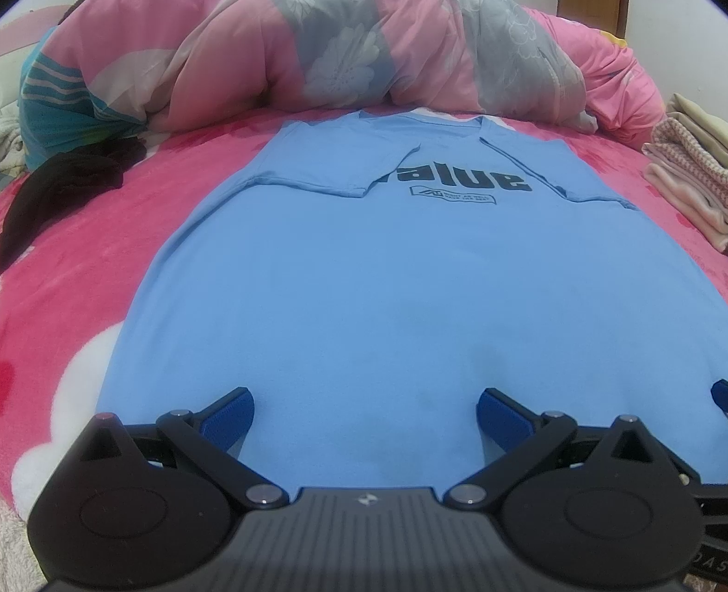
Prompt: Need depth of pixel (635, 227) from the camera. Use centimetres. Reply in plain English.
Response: The camera is separated from pixel (635, 227) by 27.3cm.

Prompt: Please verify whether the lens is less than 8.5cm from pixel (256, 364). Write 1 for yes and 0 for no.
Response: 0

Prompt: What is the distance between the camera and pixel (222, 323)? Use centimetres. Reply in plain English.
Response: Pixel (222, 323) is at a depth of 17.3cm.

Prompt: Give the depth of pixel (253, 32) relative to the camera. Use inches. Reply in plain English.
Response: In camera coordinates, pixel (253, 32) has a depth of 12.8in.

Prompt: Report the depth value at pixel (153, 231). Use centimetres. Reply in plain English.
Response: Looking through the camera, pixel (153, 231) is about 24.3cm away.

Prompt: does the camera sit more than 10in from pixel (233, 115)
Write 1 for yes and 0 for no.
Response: 1

